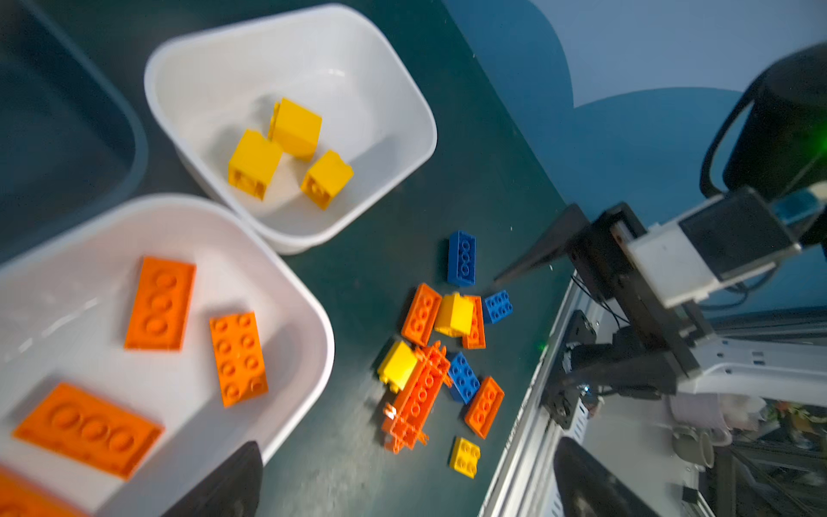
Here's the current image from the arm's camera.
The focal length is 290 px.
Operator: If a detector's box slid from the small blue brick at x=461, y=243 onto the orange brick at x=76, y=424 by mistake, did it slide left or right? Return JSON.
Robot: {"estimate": "left"}
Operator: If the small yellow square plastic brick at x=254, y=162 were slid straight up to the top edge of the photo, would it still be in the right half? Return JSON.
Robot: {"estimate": "no"}
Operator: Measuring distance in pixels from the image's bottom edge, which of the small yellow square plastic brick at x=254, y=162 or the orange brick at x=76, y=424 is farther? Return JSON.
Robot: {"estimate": "the small yellow square plastic brick"}
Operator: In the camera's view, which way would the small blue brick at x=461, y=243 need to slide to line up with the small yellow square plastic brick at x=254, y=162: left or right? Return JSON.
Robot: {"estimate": "left"}
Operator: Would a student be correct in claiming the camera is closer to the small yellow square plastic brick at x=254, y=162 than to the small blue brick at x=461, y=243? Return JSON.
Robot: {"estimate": "yes"}
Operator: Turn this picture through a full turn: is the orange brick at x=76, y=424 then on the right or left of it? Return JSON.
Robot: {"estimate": "left"}
